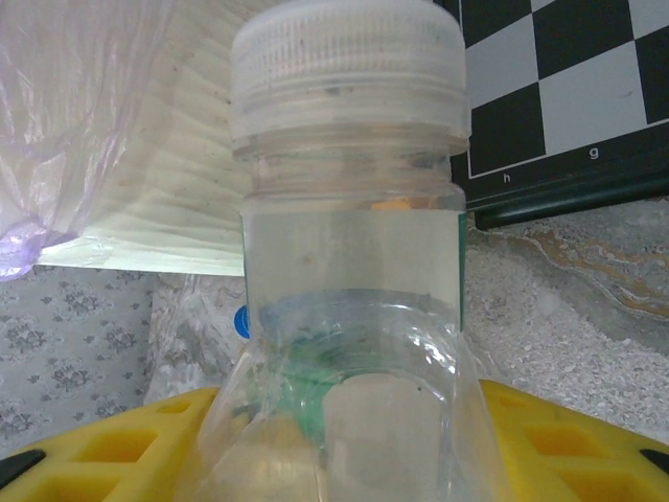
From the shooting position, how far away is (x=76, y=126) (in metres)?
0.163

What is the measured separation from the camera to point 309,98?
6.8cm

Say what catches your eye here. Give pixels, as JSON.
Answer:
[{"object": "clear bottle", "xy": [350, 261]}]

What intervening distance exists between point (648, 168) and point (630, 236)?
4.4 cm

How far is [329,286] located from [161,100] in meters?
0.168

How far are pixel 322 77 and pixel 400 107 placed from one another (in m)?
0.014

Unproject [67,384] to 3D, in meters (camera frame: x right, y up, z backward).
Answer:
(-0.409, -0.202, -0.615)

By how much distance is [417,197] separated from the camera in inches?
2.85

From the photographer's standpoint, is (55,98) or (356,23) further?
(55,98)

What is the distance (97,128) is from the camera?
168mm

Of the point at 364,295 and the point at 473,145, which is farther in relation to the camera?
the point at 473,145

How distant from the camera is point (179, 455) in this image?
0.066 m

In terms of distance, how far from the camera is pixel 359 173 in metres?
0.070

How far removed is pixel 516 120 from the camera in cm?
20.7

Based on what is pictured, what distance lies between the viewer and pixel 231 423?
0.067 m

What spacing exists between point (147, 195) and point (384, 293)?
0.600ft

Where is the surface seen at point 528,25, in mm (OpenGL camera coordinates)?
(100, 117, -210)
